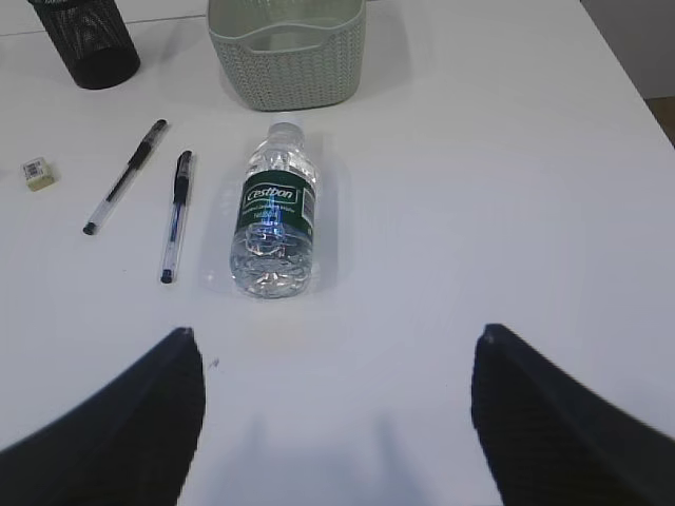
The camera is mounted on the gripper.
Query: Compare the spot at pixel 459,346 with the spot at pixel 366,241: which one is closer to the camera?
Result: The spot at pixel 459,346.
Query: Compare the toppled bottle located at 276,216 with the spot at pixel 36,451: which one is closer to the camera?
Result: The spot at pixel 36,451.
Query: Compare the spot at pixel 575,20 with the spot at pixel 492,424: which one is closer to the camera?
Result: The spot at pixel 492,424.
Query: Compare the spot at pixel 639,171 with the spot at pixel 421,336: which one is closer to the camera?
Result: The spot at pixel 421,336.
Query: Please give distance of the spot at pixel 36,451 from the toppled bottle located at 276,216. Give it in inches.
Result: 11.9 in.
